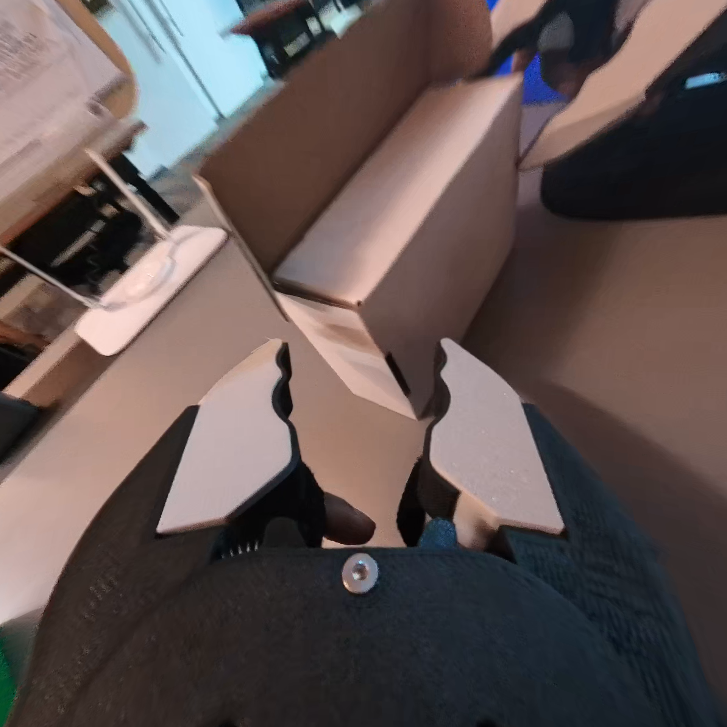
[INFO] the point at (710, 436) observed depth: 5 inches
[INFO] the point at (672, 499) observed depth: 5 inches
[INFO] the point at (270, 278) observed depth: 5 inches
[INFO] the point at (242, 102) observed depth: 164 inches
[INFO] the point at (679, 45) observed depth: 5 inches
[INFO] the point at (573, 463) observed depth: 3 inches
